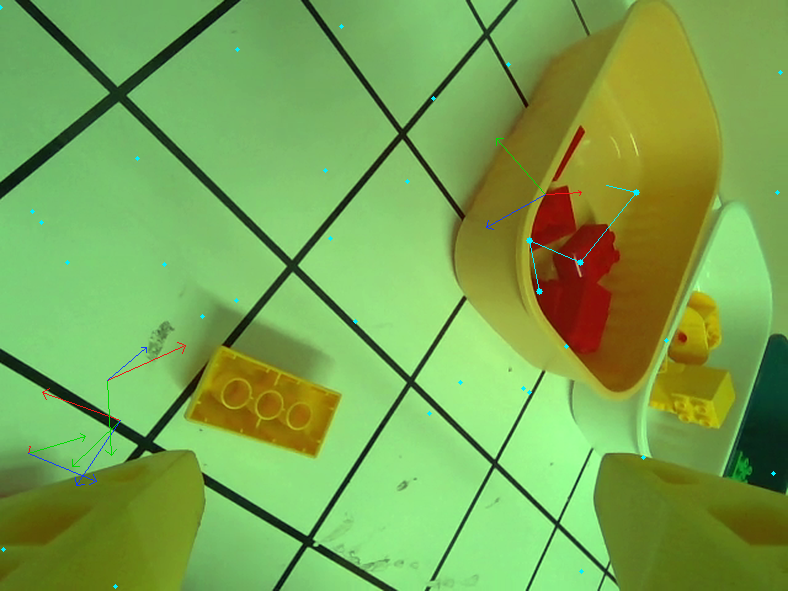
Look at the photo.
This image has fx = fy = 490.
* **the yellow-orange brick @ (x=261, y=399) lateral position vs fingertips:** 58 mm to the left
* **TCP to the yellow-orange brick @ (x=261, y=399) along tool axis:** 99 mm
